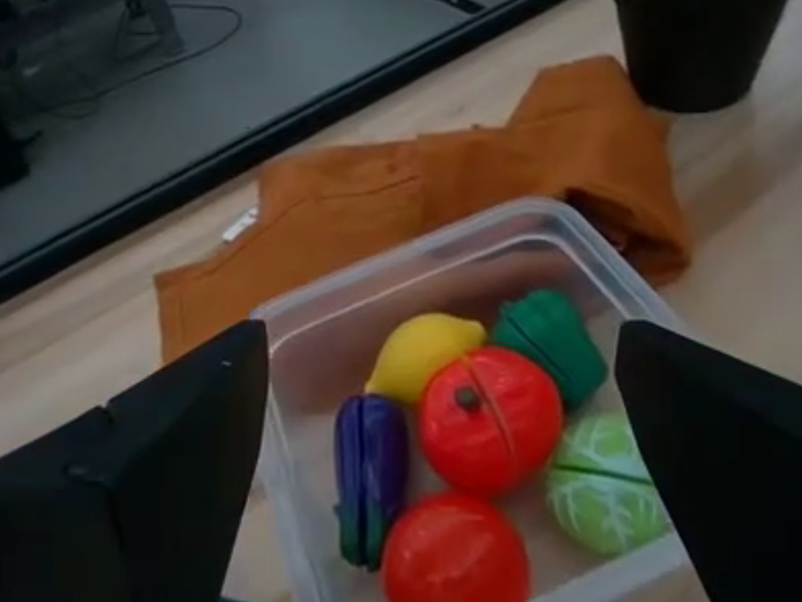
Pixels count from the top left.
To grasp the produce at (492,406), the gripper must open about 5.8 cm.
